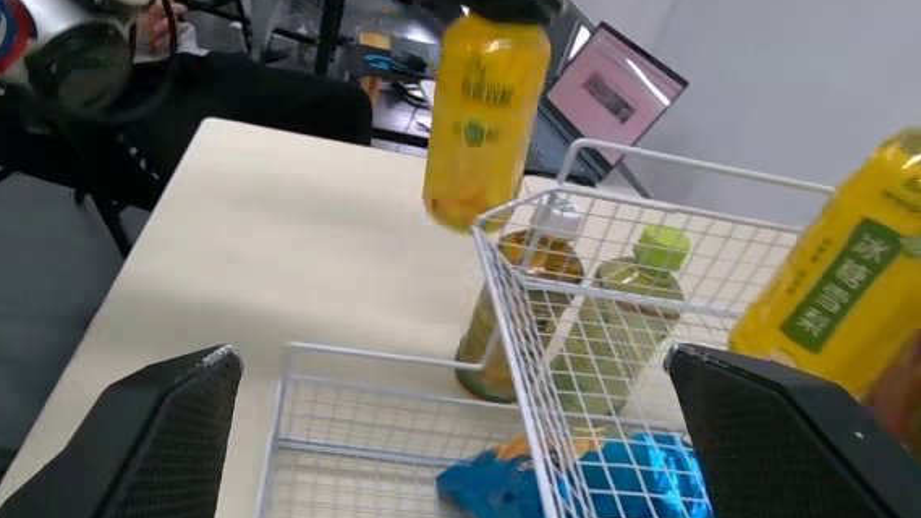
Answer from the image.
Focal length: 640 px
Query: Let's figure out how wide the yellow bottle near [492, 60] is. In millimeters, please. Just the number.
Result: 54
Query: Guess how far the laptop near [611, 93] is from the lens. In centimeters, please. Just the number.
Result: 117.7
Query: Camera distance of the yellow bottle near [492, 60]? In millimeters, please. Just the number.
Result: 320
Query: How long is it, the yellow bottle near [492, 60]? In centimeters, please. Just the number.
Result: 11.8
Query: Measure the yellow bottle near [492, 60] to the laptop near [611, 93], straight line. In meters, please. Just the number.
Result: 0.957
